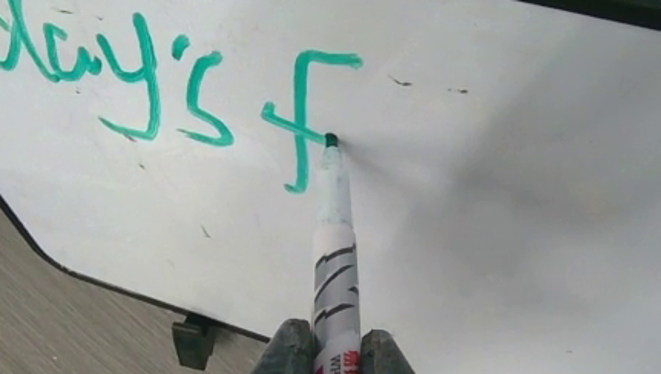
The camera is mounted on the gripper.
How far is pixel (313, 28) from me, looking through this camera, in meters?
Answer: 0.152 m
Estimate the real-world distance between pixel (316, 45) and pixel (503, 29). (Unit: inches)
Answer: 1.7 in
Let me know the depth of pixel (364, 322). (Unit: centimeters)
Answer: 25.5 cm
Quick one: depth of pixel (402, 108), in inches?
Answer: 6.3 in
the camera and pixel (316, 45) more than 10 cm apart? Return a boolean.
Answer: true
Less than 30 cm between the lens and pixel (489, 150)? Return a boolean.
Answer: true
